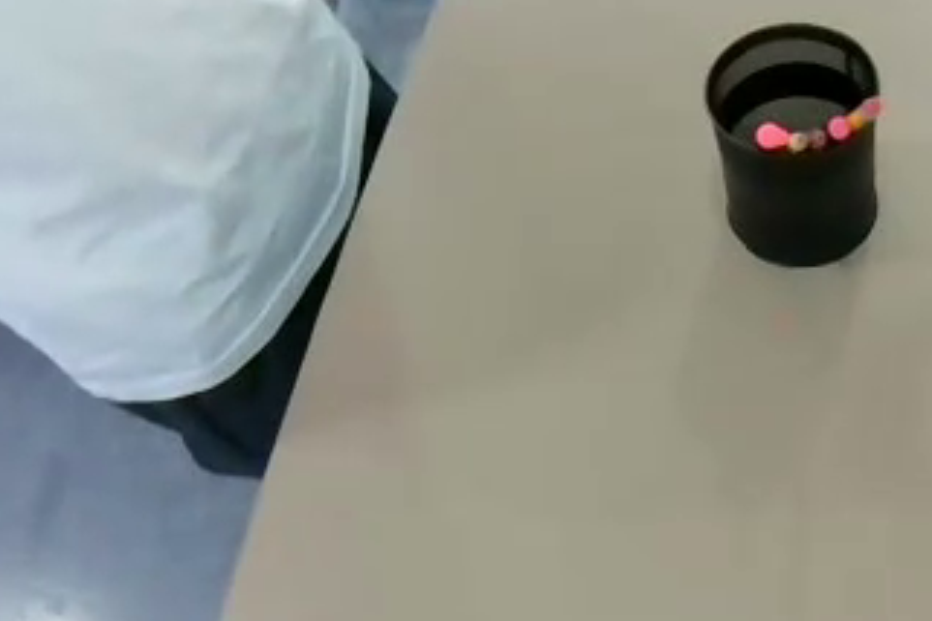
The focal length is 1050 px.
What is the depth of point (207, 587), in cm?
163.5
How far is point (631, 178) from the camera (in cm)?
59.6
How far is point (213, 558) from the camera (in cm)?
165.2
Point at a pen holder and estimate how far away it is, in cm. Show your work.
Position in the image: (802, 210)
Edges: (792, 24), (792, 265)
Span in pixels = 265 - 24 = 241 px
Physical span ≈ 12.5 cm
Distance from the camera = focal length × physical span / span in pixels = 1050 × 12.5 / 241 = 54.5 cm
